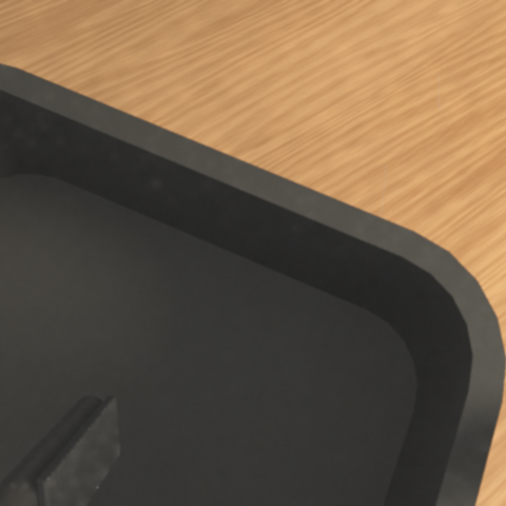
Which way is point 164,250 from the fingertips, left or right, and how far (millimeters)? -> That's 53 millimeters to the left.
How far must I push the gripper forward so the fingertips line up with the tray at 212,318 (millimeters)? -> Approximately 41 millimeters.
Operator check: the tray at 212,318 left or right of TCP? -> left
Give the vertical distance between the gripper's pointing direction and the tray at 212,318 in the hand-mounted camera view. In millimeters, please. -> Just 9 millimeters up.
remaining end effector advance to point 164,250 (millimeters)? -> Roughly 51 millimeters.
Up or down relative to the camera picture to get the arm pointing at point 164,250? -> Shift up.
